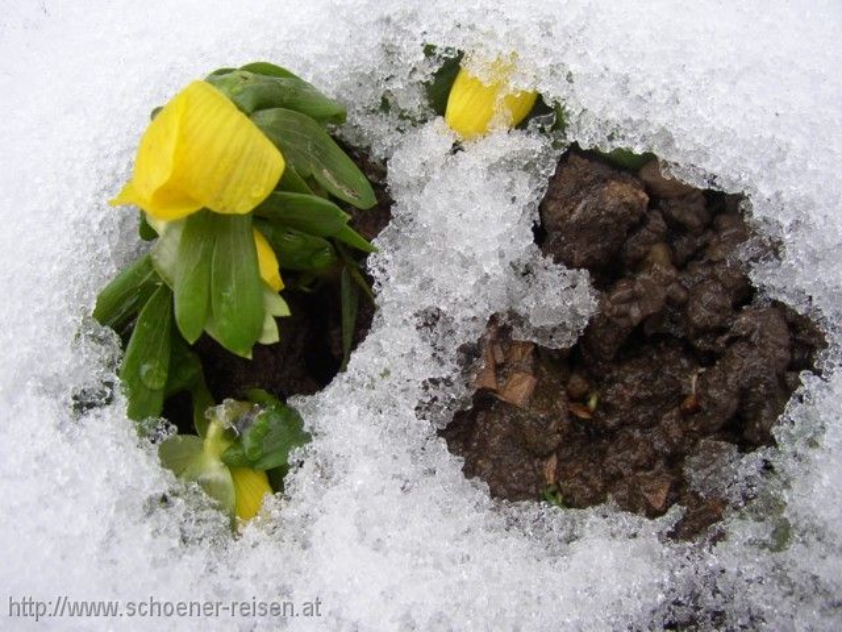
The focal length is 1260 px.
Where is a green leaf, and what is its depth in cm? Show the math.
Location: (236, 286)
Endpoints: (233, 215), (238, 354)
Apparent size = √((238 − 233)² + (354 − 215)²) = 139 px
Actual size ≈ 1.9 cm
Depth = focal length × actual size ÷ apparent size = 1260 × 1.9 ÷ 139 = 17.2 cm
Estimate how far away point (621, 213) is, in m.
0.186
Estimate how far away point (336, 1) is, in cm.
19.6
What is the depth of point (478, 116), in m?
0.188
